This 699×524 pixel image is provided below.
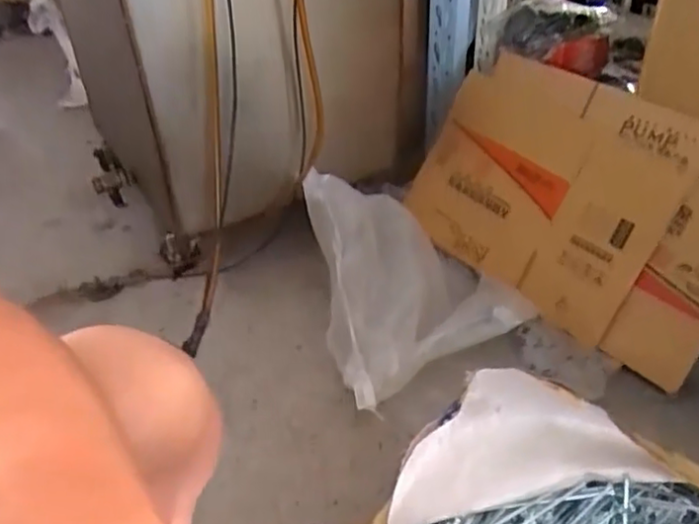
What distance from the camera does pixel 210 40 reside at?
1.128 metres

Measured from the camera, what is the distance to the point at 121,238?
57.15 inches

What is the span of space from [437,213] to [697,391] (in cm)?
55.3

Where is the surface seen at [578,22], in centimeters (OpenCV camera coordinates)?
(42.3, -44.1, 120.1)

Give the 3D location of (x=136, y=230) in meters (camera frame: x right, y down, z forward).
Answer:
(-0.436, -0.062, 1.399)

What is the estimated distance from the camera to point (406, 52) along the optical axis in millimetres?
1462

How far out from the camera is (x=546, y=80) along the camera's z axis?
1.160m

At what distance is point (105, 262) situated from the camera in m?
1.518

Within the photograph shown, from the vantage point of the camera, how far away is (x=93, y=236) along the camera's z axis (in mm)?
1557

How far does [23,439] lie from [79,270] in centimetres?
139.8

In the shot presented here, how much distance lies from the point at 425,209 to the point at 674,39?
0.527 m

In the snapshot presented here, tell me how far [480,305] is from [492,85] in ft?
1.584

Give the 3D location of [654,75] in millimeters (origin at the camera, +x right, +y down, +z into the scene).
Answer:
(459, -281, 972)

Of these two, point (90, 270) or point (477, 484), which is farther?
point (90, 270)

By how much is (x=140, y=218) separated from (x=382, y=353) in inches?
27.17

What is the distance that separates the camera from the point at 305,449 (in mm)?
999

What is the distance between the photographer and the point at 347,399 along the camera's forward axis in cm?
100.6

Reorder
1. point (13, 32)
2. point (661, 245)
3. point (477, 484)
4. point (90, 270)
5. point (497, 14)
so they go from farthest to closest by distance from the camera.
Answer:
point (13, 32)
point (90, 270)
point (497, 14)
point (661, 245)
point (477, 484)

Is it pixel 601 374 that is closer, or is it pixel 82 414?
pixel 82 414

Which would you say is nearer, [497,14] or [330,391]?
[330,391]

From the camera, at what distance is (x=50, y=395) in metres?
0.307

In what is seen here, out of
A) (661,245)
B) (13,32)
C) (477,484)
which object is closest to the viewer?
(477,484)

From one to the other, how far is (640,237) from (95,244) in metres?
1.170
